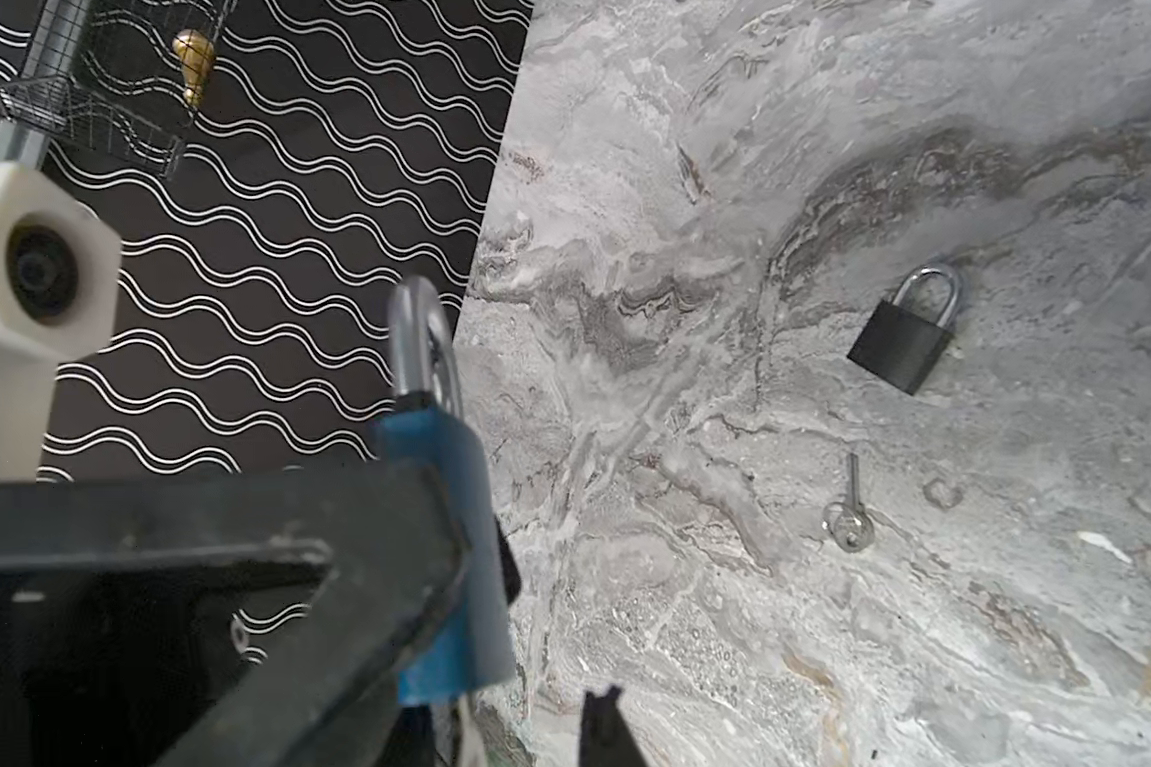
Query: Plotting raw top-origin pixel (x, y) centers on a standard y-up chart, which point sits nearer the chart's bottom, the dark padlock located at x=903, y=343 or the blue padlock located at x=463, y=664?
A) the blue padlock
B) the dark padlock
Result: B
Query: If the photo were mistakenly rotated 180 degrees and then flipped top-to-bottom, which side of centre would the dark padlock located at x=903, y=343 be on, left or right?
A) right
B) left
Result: B
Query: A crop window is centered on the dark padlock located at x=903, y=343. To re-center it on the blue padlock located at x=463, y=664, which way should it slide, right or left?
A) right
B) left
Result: B
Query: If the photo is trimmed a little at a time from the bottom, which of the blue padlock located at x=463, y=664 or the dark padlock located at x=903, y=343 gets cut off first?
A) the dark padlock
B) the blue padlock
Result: B
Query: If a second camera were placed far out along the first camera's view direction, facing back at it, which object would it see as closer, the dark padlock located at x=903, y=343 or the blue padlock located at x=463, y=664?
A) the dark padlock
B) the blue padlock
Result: A
